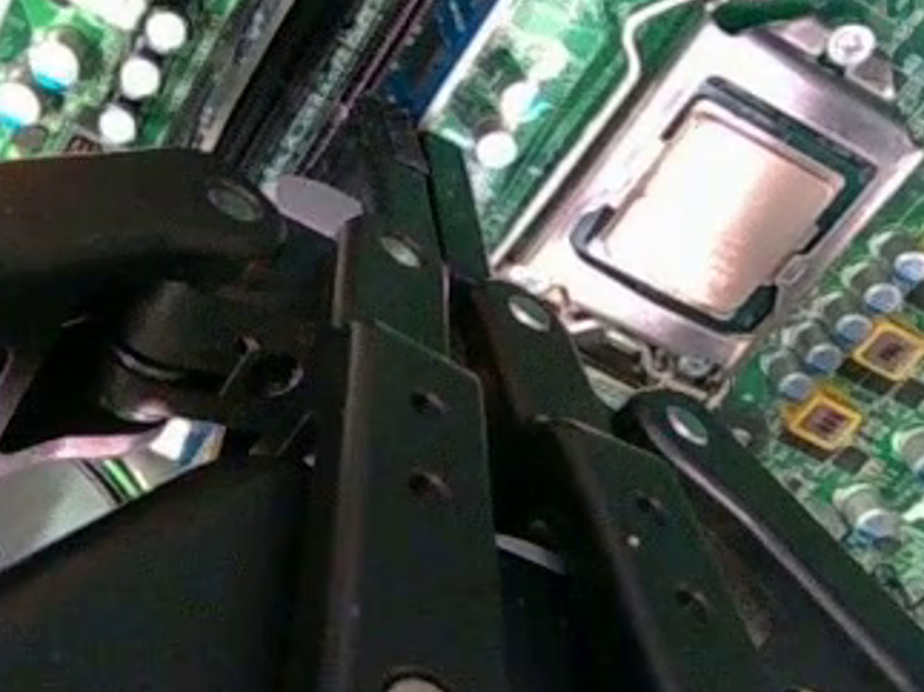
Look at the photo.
the processor socket near (696,213) measured width: 5.6 cm.
depth reading for the processor socket near (696,213): 18.9 cm.
